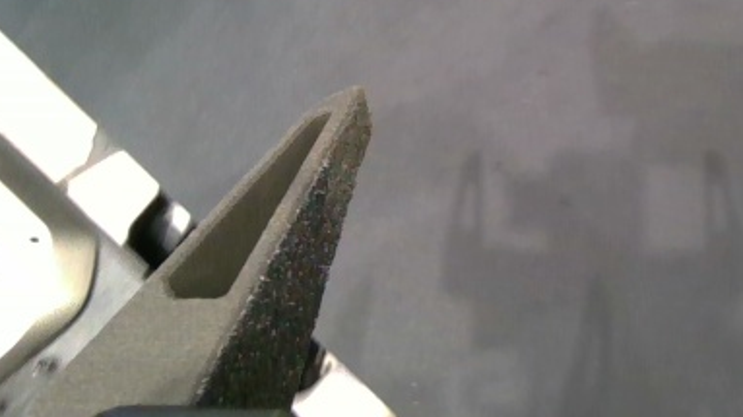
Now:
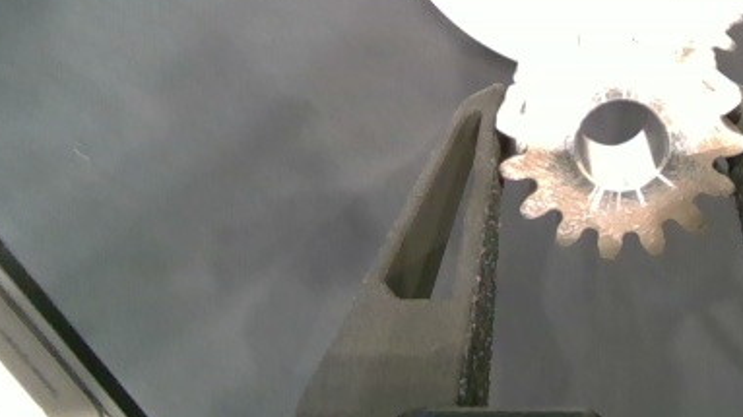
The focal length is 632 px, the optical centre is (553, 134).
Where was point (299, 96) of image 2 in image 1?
out of view
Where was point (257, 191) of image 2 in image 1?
out of view
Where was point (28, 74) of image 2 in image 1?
out of view
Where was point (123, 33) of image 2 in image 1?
out of view
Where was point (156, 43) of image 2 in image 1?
out of view
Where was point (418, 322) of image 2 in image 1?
on the gripper
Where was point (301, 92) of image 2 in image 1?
out of view
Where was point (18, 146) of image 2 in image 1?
out of view
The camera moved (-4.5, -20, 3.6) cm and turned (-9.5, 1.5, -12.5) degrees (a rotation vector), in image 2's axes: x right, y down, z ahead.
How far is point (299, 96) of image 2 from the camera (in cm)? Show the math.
Match in image 1: out of view, so can't triangulate
Estimated depth ≈ 22.8 cm
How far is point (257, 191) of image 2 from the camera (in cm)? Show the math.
Match in image 1: out of view, so can't triangulate
Estimated depth ≈ 23.4 cm
